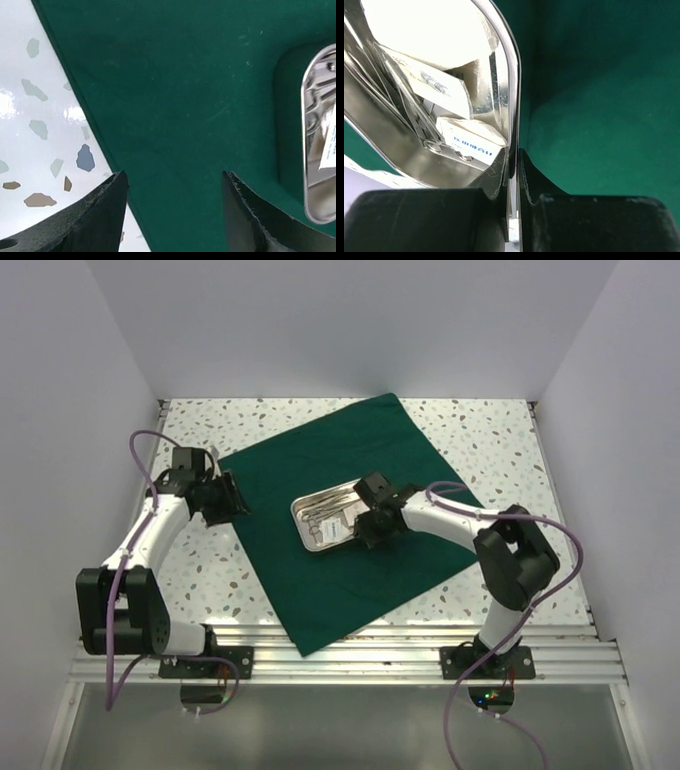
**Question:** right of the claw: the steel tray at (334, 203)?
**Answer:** Yep

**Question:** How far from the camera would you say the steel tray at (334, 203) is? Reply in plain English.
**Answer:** From where the picture was taken, the steel tray at (334, 203) is about 315 millimeters away.

